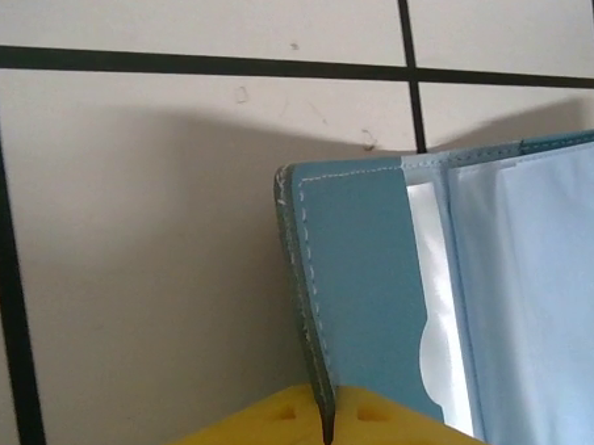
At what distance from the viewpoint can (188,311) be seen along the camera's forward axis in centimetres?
10.3

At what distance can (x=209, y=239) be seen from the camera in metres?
0.107

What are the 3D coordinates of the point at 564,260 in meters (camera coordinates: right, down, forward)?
(0.073, 0.010, 0.138)

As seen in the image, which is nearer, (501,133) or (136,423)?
(136,423)

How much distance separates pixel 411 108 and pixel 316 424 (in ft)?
0.298

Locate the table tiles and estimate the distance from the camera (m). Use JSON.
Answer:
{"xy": [155, 303], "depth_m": 0.100}

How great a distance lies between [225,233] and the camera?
0.108 meters

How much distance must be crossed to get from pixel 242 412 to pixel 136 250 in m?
0.037

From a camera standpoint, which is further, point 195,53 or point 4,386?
point 195,53

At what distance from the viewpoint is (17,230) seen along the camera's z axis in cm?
8.9

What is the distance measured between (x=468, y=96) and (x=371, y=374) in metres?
0.091

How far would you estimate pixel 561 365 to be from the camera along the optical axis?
137 mm

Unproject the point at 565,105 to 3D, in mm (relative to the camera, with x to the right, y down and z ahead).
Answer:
(93, -40, 176)

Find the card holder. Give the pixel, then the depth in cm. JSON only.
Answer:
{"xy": [354, 289], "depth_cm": 9.6}

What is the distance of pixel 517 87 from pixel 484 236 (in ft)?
0.207

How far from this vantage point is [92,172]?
0.095 metres

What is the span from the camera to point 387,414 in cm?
7.9

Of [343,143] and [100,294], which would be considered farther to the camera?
[343,143]

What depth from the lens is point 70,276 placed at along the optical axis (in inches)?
3.64
